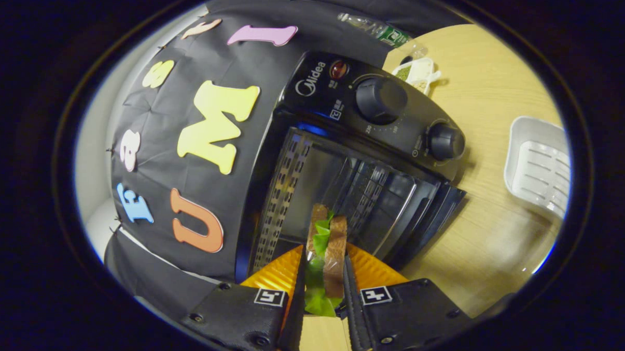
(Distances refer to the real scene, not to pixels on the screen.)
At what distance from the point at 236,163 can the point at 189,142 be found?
23.8 centimetres

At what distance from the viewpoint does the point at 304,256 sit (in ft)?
0.366

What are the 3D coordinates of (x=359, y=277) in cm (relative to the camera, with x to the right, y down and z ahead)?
(2.7, 6.8, 7.6)

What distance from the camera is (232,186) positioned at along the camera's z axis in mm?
525

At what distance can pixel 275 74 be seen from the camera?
0.447 metres

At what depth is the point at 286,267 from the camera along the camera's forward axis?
9.4cm

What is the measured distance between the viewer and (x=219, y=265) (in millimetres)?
590

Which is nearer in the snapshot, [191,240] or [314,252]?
[314,252]

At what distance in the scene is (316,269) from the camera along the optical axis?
3.96 inches

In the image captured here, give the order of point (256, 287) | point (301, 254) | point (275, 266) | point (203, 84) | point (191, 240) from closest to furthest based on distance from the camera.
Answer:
1. point (256, 287)
2. point (275, 266)
3. point (301, 254)
4. point (203, 84)
5. point (191, 240)

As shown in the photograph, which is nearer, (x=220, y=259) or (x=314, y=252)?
(x=314, y=252)

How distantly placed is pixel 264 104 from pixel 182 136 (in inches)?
14.21

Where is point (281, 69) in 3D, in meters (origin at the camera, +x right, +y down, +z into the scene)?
(-0.109, -0.409, 0.442)

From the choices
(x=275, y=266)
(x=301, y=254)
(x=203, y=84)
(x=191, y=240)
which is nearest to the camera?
(x=275, y=266)

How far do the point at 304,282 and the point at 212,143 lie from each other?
0.579 m

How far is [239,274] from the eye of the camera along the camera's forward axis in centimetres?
12.9

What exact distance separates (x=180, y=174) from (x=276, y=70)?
1.873 feet

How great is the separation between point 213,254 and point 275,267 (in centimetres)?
73.4

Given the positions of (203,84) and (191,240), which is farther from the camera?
(191,240)

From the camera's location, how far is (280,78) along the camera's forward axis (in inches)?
17.82

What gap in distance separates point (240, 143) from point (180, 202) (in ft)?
1.338

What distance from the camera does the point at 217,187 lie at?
1.715 ft

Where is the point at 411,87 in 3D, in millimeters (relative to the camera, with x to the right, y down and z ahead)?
(75, -79, 93)
